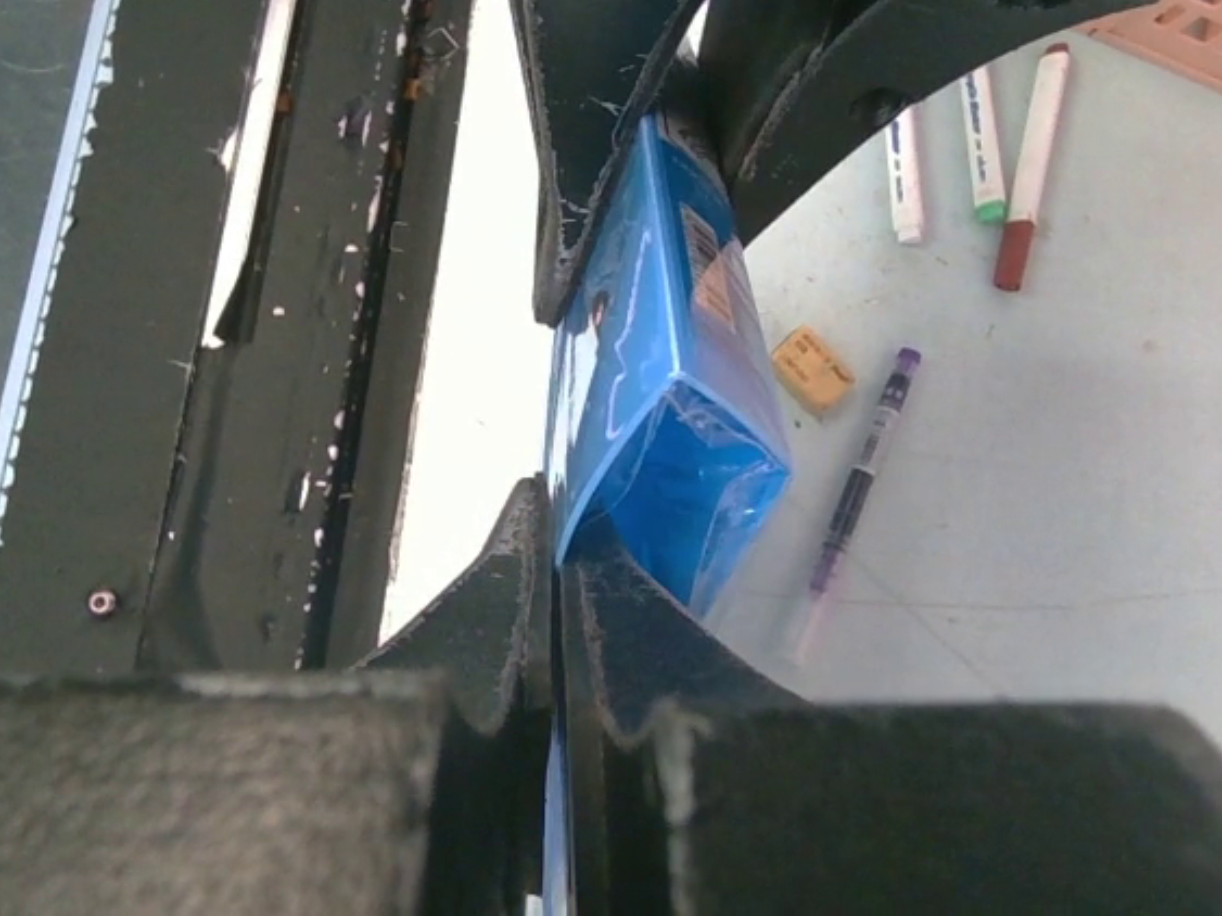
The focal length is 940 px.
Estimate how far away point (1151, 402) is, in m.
0.417
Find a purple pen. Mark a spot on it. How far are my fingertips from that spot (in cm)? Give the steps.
Where the fingertips would meet: at (555, 502), depth: about 14.9 cm
Purple pen: at (867, 465), depth: about 39.0 cm
Ahead = object depth - fingertip depth = 39.0 - 14.9 = 24.1 cm
Right of the fingertips: about 12.7 cm
Down from the fingertips: about 1.2 cm
Distance = sqrt(ahead^2 + right^2 + down^2) = sqrt(24.1^2 + 12.7^2 + 1.2^2) = 27.3 cm
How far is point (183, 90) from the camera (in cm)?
38.3
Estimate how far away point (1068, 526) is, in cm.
40.2
